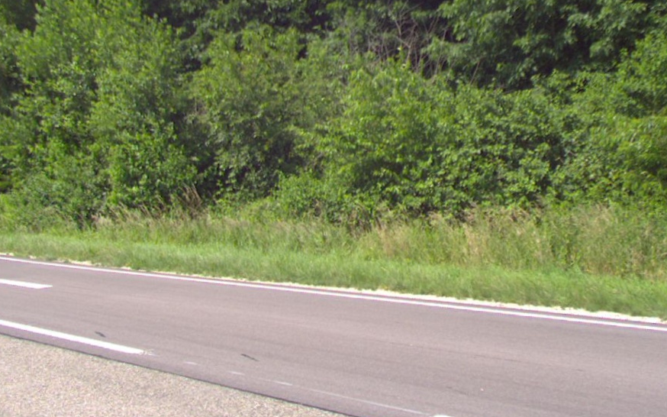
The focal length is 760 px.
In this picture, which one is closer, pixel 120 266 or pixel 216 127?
pixel 120 266

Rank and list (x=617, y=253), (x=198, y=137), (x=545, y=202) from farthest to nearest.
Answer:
(x=198, y=137)
(x=545, y=202)
(x=617, y=253)

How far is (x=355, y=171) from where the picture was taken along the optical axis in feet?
54.9

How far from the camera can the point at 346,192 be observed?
663 inches

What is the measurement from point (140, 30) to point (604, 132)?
40.5 feet

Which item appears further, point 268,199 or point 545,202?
point 268,199

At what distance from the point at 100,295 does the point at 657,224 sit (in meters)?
7.93

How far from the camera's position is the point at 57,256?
1646cm

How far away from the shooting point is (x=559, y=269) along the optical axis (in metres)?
10.8

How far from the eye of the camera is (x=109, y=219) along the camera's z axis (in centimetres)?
2126

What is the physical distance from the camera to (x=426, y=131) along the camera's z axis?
52.4 ft

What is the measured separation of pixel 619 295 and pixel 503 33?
15.0 m

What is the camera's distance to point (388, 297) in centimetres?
1027

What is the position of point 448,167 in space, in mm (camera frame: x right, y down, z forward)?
(2190, -773, 14778)

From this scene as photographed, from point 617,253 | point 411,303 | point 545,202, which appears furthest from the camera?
point 545,202

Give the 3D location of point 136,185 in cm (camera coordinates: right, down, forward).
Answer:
(-524, -57, 1997)

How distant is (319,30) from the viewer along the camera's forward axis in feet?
116

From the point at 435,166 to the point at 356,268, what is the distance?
189 inches

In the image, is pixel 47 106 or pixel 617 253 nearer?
pixel 617 253

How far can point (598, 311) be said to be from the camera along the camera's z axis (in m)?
8.83

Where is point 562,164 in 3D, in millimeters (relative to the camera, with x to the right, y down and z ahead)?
(4400, -835, 14977)

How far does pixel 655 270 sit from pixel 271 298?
17.5 feet

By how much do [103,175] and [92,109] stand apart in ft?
7.35
